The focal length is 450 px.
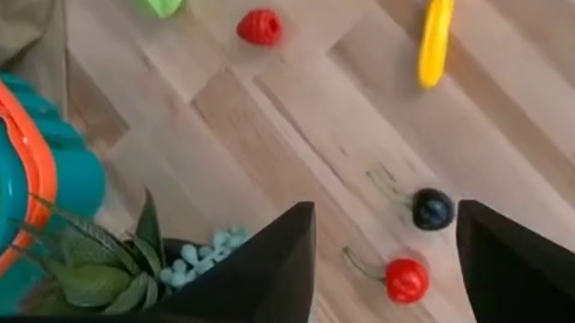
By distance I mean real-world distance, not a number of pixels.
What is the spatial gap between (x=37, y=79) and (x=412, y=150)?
0.274m

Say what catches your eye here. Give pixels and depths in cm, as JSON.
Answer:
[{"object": "red ball", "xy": [406, 278], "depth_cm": 25.5}, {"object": "dark berry", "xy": [432, 210], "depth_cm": 24.1}]

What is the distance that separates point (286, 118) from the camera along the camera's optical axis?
286 mm

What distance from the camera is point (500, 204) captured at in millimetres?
245

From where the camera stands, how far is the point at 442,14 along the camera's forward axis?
0.236 metres

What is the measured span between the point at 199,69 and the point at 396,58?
130 millimetres

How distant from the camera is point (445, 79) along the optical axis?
24.9 centimetres

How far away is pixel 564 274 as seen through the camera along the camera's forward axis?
0.207 feet

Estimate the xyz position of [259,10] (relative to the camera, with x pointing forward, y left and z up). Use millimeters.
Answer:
(270, 16, 90)

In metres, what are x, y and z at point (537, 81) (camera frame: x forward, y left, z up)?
(0.231, -0.138, 0.044)

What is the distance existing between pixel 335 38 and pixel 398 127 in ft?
0.217

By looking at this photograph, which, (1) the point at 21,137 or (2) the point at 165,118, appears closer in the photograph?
(1) the point at 21,137

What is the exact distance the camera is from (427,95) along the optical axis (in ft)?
0.831

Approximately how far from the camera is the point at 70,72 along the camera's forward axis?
13.46 inches

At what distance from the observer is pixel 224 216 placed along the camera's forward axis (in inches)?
12.14

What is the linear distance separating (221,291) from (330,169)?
217mm

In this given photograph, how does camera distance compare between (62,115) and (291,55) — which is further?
(62,115)

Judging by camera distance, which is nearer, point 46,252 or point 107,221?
point 46,252
